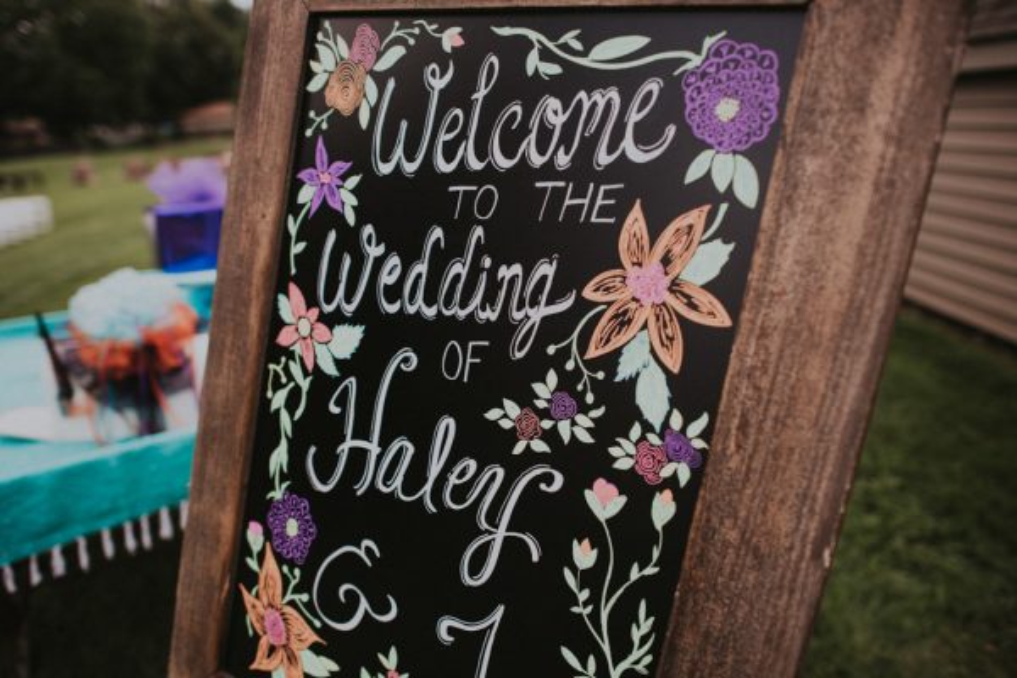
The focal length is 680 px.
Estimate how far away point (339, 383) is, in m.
0.725
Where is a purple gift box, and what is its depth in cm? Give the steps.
Pixel: (188, 212)
Edges: (185, 270), (190, 158)
Apparent span = sqrt((190 - 185)^2 + (270 - 158)^2) = 112 px
True span ≈ 31.0 cm
Distance from the camera = focal length * true span / apparent span = 680 * 31.0 / 112 = 188.2 cm
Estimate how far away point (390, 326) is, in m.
0.705
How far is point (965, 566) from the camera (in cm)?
186.4
